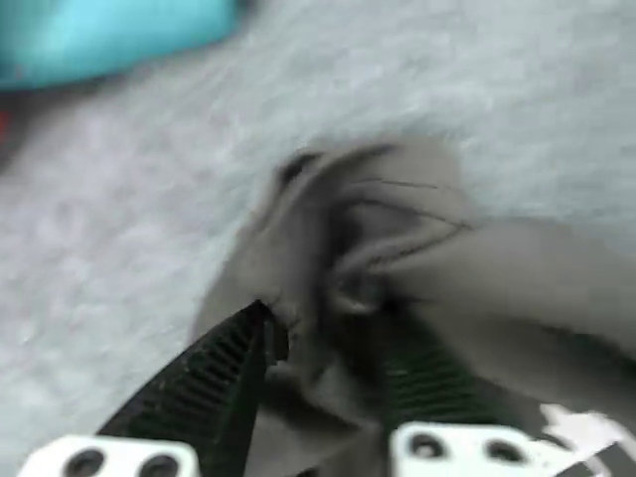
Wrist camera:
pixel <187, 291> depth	14.0 centimeters
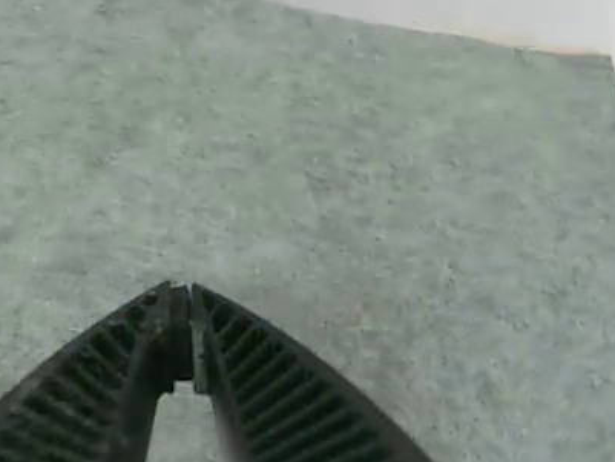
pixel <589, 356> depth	33.6 centimeters
